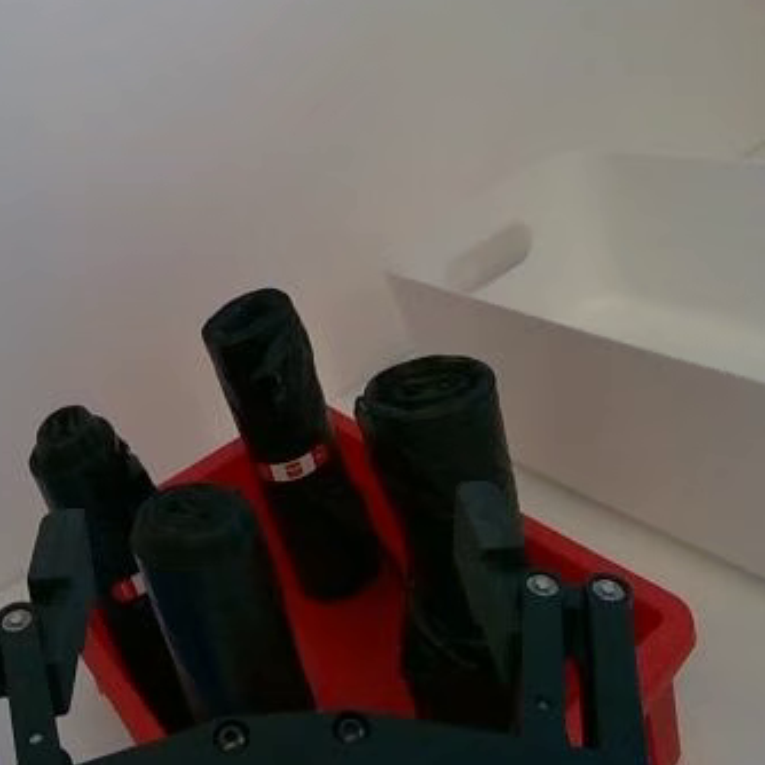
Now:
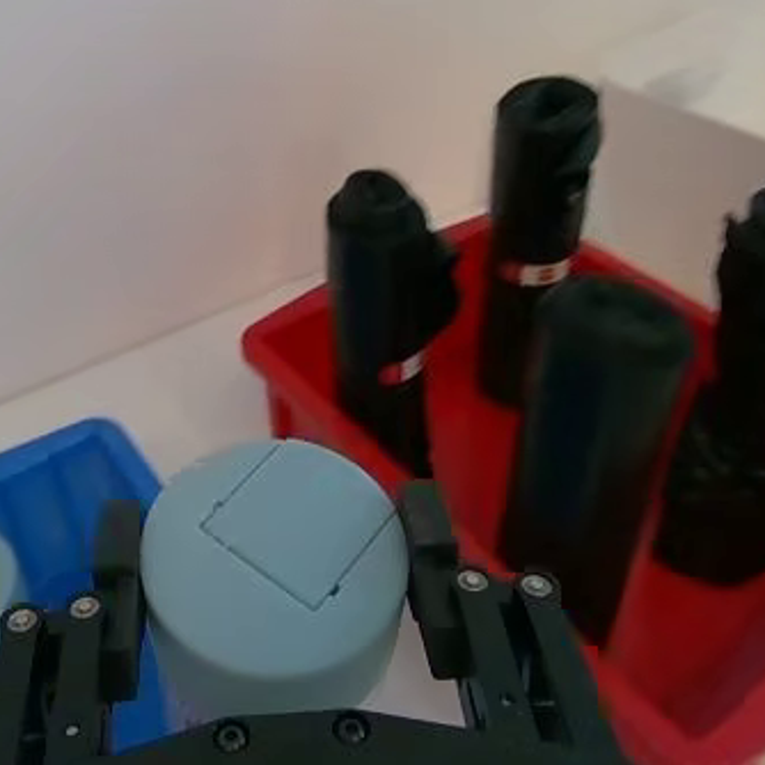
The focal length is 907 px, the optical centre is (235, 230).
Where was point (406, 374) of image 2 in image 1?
[139, 589]
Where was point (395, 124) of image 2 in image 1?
hidden
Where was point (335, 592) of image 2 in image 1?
out of view
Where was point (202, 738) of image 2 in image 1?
on the gripper
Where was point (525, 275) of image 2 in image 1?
[275, 474]
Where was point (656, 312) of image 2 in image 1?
[221, 509]
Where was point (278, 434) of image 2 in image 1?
[94, 662]
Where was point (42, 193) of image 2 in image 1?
out of view
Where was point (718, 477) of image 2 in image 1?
[438, 653]
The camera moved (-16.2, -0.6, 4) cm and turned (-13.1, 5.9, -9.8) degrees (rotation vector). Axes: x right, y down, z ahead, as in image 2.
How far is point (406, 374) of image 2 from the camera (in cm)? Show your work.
In image 1: (139, 589)
Lens distortion: small
Without the rotation = (139, 589) rotated by (13.1, -5.9, 9.8) degrees = (11, 343)
Parallax in x = 11 − 406 = -395 px
Pixels from centre = 11 − 235 = -224 px
Depth = (focal length × move right − pixels from centre × move ahead) ÷ parallax = (907 × (-16.2) − (-224) × 4) ÷ (-395) = (-14693.4 − (-896)) ÷ (-395) = -13797.4 ÷ (-395) = 34.9 cm
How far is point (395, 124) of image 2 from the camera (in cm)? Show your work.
In image 1: hidden, so can't triangulate
Depth by eye ≈ 54.2 cm
